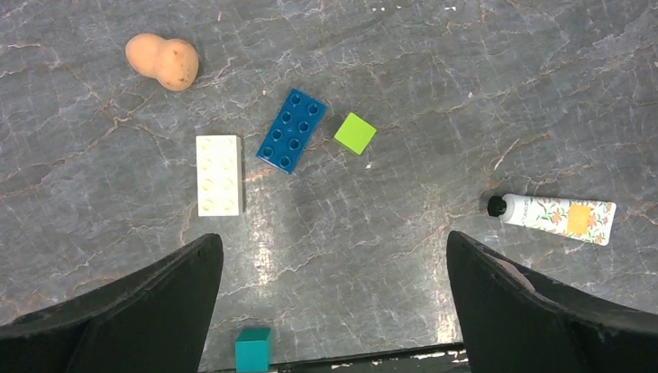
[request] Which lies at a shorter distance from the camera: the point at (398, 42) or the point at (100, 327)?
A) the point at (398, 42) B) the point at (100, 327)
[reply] B)
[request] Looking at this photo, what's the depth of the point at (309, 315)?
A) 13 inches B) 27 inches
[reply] A)
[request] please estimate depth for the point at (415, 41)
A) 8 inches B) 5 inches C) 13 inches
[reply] C)
